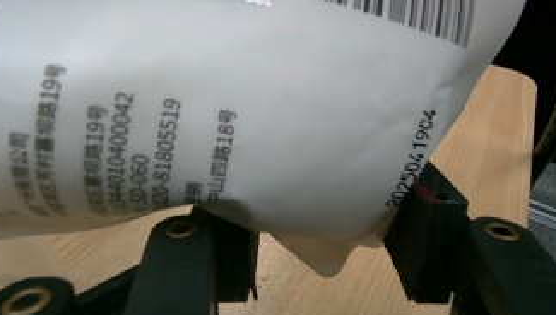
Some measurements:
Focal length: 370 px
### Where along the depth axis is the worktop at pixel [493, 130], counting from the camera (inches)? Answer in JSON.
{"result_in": 11.0}

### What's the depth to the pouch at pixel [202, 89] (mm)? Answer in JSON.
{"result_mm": 59}

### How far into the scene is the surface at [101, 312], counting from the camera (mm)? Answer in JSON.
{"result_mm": 66}

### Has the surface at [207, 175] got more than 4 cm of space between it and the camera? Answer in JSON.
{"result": true}

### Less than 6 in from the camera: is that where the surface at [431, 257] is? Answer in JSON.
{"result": true}

